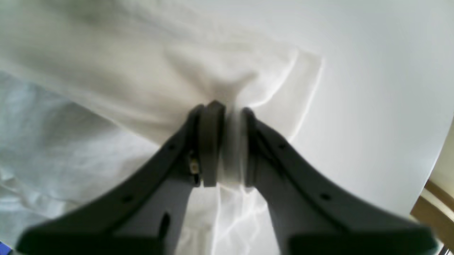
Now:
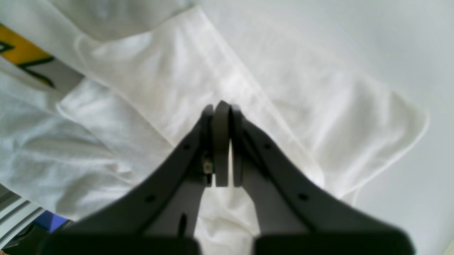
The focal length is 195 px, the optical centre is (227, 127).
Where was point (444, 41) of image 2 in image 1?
[348, 76]
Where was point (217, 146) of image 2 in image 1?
on the gripper
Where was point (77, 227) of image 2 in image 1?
on the gripper
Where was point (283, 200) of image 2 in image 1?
on the gripper
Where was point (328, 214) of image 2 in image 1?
on the gripper
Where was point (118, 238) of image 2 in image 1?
on the gripper
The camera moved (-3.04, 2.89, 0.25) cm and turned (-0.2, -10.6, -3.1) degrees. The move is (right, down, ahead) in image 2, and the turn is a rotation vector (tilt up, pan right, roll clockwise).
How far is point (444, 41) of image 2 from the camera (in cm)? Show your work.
Match in image 1: (348, 76)
Lens distortion: too large to triangulate
Estimated depth ≈ 15.5 cm
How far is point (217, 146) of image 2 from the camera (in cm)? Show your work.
Match in image 1: it moves with the camera, so can't triangulate
Estimated depth ≈ 9.2 cm
